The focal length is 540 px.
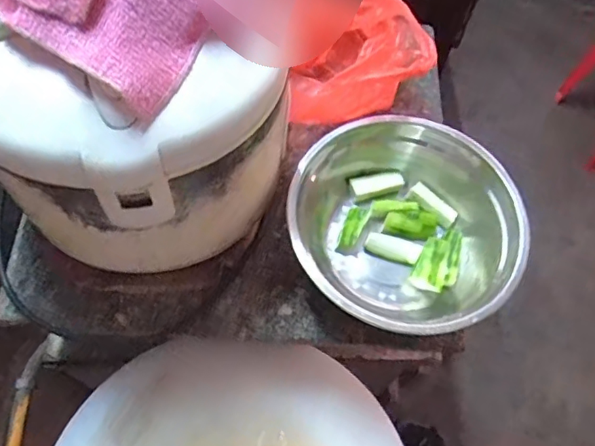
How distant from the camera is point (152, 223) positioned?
42.4 cm

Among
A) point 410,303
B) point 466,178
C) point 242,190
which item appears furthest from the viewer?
point 466,178

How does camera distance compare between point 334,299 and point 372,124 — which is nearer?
point 334,299

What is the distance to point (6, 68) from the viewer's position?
0.364 m

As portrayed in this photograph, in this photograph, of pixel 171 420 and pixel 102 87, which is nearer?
pixel 102 87

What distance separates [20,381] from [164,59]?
1.602ft

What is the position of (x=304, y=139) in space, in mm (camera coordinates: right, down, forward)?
(9, -101, 648)

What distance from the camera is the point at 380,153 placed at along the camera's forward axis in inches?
24.22

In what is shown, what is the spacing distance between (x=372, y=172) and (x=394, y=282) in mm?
134

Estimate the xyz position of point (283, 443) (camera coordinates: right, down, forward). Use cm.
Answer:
(-1.4, 23.0, 55.8)

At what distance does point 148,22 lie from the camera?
13.73 inches

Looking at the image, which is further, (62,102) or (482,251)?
(482,251)

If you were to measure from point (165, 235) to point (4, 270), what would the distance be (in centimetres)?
20.9

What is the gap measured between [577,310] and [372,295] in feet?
4.486

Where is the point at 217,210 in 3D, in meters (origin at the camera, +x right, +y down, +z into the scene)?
(-0.069, -0.011, 0.461)

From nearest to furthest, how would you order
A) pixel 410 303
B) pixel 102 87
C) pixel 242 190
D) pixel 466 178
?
pixel 102 87 < pixel 242 190 < pixel 410 303 < pixel 466 178

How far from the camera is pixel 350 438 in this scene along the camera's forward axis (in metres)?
0.566

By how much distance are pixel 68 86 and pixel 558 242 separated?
6.217 ft

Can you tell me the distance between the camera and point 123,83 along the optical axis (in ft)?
1.091

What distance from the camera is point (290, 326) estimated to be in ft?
1.775

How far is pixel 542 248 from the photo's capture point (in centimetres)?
186.0

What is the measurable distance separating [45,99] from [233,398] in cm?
36.7

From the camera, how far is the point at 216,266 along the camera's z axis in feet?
1.788
